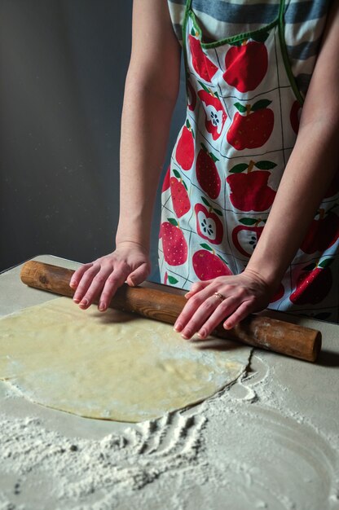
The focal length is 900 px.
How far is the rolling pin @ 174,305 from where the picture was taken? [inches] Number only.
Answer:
51.1
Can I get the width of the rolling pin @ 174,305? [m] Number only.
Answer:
0.039
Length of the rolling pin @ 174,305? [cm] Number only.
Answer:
44.0
